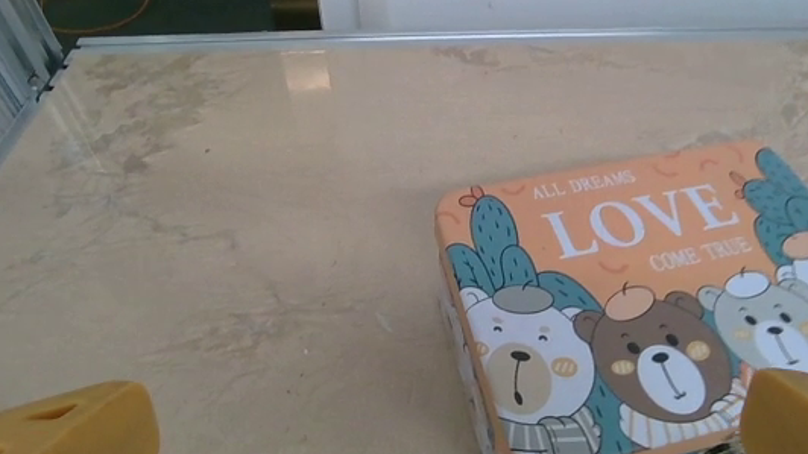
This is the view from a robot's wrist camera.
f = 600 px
**Please estimate how far the picture box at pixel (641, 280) lies ahead of the gripper tips along its pointing axis.**
132 mm from the fingertips.

**what's the side-to-side gap from the fingers to the picture box**
Probably 78 mm to the right.

